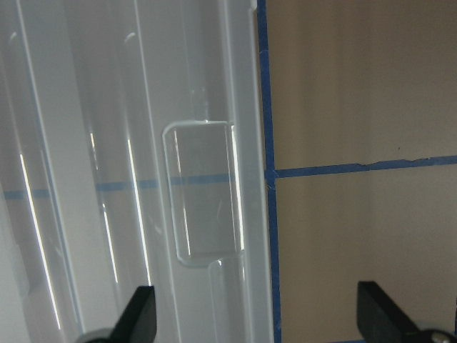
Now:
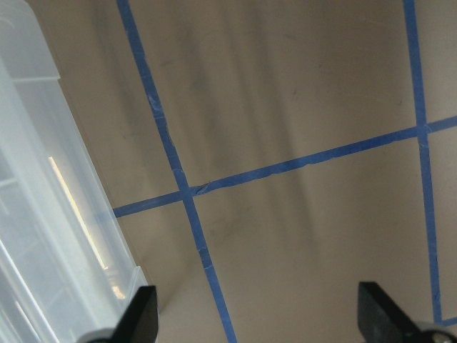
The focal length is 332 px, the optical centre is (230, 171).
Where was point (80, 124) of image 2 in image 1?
out of view
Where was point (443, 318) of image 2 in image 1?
out of view
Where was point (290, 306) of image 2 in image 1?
hidden
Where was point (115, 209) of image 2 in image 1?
[6, 192]
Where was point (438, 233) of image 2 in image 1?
[282, 265]
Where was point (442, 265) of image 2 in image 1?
[284, 295]
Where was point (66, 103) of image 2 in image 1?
out of view
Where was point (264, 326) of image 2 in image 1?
hidden
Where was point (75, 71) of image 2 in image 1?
out of view
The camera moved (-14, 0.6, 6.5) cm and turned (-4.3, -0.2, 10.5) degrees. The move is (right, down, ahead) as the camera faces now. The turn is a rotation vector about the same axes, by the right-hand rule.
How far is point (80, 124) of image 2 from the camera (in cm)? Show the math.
Same point in image 1: out of view, so can't triangulate
Depth by eye: about 29.7 cm
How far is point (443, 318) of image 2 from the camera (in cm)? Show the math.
Same point in image 1: out of view, so can't triangulate
Depth by eye: about 38.7 cm
